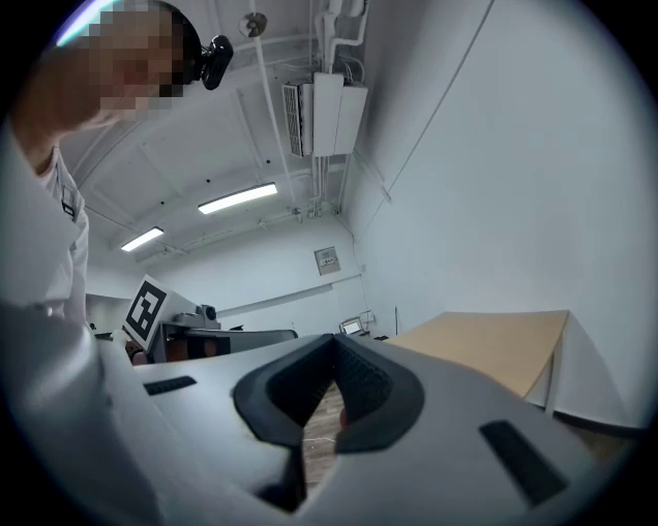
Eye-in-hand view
[INFO] viewer distance to pixel (407,246): 5.1 ft
[INFO] direct distance pixel (261,244)–pixel (349,310): 7.7 ft
[INFO] pixel (438,129) depth: 2.3 ft
[INFO] pixel (291,152) camera range: 5.5 ft
